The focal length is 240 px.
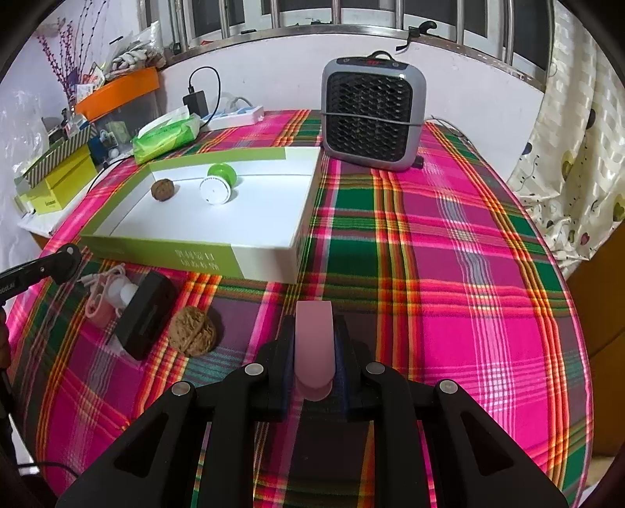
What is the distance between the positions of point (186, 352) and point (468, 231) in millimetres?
245

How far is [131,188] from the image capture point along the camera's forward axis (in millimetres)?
235

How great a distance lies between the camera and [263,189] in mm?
239

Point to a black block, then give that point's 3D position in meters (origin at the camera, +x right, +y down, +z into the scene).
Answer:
(145, 321), at (-0.105, 0.038, 0.124)

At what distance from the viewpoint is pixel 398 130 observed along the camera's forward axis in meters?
0.211

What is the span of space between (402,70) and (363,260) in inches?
7.62

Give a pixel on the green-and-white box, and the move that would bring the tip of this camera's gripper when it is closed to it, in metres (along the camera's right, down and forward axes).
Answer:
[202,257], offset (-0.074, -0.039, 0.023)

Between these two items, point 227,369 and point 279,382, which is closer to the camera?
point 279,382

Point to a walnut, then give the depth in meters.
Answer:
(163, 189), 0.234 meters

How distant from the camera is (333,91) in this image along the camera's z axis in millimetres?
210

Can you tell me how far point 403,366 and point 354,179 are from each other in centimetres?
19.4

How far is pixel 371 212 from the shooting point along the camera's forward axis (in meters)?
0.210

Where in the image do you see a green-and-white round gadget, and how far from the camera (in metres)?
(218, 184), 0.209 metres

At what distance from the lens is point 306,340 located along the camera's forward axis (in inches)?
4.13

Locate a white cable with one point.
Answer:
[105, 300]

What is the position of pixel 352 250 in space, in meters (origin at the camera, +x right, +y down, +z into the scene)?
(0.032, -0.009, 0.181)

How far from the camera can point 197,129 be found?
36.5 cm

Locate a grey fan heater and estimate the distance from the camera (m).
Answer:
(371,117), 0.211 m

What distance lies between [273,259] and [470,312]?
5.48 inches

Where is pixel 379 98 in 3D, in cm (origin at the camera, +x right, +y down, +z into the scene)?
(6.9, -16.6, 19.6)

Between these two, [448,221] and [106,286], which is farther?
[448,221]

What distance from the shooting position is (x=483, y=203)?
22.2cm

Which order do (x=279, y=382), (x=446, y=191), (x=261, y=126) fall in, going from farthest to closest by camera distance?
(x=261, y=126) > (x=446, y=191) > (x=279, y=382)
